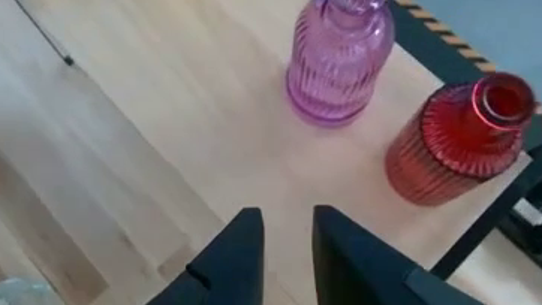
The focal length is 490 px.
**Question:** Please say whether the ribbed red vase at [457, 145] is too wide for gripper fingers that open to 4 cm.
**Answer:** Yes

**Question:** Give the horizontal direction the ribbed red vase has to move in to be centred in the image.
**Answer:** Left

